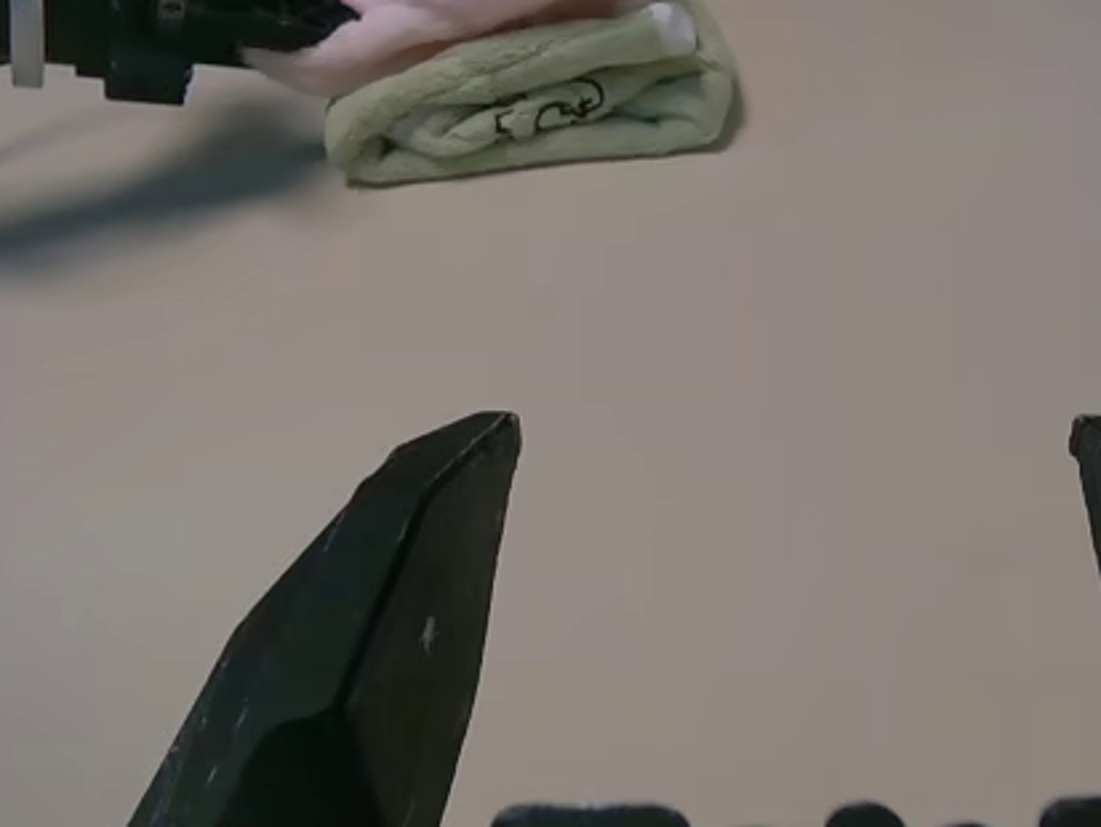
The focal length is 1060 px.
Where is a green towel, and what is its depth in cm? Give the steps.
Location: (627, 86)
Endpoints: (326, 127), (731, 60)
Span in pixels = √((731 − 326)² + (127 − 60)²) = 411 px
Real span ≈ 19.0 cm
Depth = focal length × real span / span in pixels = 1060 × 19.0 / 411 = 49.0 cm
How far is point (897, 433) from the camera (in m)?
0.315
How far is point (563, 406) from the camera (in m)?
0.338
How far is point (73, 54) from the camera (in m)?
0.411
